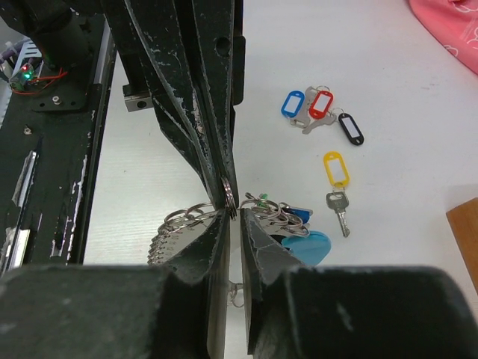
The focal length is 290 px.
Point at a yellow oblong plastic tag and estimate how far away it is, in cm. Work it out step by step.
Position in the image: (337, 173)
Edges: (327, 173), (345, 166)
Span in pixels = √((345 − 327)² + (173 − 166)²) = 19 px
Real span ≈ 2.3 cm
Depth = focal length × real span ÷ span in pixels = 290 × 2.3 ÷ 19 = 35.1 cm
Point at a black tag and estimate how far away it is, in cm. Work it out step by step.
Position in the image: (351, 129)
Edges: (342, 113), (359, 144)
Span in pixels = √((359 − 342)² + (144 − 113)²) = 35 px
Real span ≈ 4.6 cm
Depth = focal length × real span ÷ span in pixels = 290 × 4.6 ÷ 35 = 38.1 cm
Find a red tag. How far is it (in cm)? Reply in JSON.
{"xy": [324, 99], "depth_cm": 39.4}
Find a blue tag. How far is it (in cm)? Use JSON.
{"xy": [294, 101], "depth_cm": 39.1}
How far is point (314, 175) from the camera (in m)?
0.347
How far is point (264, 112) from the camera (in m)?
0.387
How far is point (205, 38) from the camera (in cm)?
13.3
